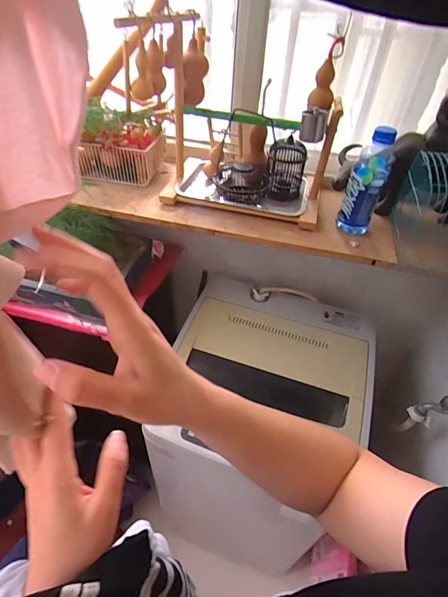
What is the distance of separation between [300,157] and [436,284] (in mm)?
455

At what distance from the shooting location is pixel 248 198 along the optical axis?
80.2cm

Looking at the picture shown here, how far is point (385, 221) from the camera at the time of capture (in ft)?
2.561

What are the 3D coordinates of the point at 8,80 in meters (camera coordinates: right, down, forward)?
(-0.149, -0.151, 0.240)

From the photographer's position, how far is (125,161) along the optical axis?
0.807 metres

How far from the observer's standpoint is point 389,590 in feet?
0.773

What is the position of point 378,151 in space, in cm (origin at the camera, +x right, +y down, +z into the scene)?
(28.4, -27.0, 63.8)

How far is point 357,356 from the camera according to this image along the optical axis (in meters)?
0.862

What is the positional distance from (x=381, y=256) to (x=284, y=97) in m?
0.495

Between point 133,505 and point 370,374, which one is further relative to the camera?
point 133,505

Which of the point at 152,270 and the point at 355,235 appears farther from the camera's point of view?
the point at 152,270

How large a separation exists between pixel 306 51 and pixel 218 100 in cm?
24.2

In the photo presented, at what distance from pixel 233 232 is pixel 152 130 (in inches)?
13.13

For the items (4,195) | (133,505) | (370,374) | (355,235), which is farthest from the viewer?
(133,505)

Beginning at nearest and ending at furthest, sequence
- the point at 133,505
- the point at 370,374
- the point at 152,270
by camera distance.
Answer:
the point at 370,374 < the point at 152,270 < the point at 133,505

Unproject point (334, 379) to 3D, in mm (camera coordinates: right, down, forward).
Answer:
(260, 192, 817)

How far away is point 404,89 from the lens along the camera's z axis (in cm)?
77.1

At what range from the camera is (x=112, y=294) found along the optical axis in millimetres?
220

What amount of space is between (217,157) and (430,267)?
51.3cm

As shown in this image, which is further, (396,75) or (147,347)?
(396,75)

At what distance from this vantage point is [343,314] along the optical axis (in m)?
0.958

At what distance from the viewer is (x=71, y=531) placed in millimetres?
245

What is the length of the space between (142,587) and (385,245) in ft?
2.254
